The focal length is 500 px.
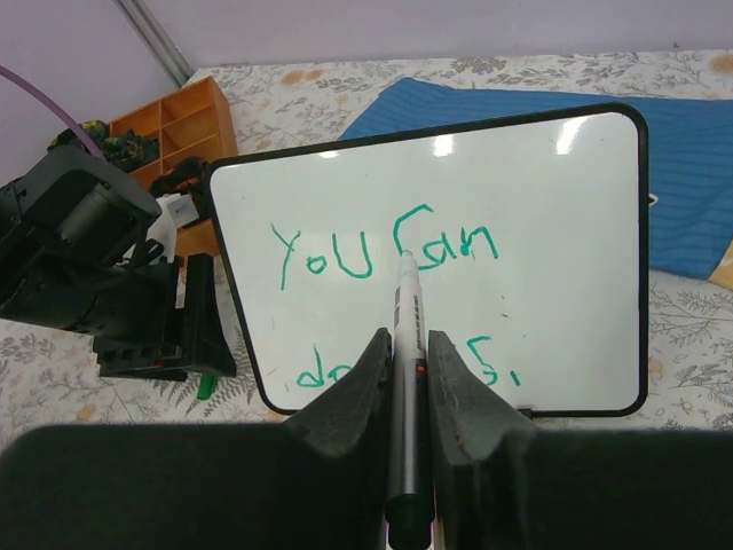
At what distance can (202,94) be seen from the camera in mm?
790

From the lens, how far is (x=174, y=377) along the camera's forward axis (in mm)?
491

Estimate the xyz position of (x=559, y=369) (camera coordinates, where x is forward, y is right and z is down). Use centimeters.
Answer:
(33.2, 13.5, 6.6)

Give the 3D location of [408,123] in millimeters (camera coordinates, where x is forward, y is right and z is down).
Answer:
(611, 53, -187)

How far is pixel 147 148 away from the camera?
71.6cm

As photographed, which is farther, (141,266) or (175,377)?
(175,377)

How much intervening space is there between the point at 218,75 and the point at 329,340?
697 millimetres

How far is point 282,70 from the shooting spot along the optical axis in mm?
837

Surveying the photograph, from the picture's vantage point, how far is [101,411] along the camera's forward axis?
52.9 cm

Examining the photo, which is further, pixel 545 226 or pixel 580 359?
pixel 580 359

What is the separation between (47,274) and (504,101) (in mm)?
497

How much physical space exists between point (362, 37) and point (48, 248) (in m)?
0.577

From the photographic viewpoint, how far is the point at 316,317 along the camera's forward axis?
1.243 ft

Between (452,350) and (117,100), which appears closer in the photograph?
(452,350)

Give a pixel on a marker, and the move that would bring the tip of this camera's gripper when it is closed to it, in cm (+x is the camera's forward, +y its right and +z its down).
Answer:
(406, 300), offset (2.0, -0.1, -1.1)

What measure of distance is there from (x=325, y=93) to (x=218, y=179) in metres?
0.439

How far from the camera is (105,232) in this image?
337 millimetres

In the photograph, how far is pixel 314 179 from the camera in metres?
0.343
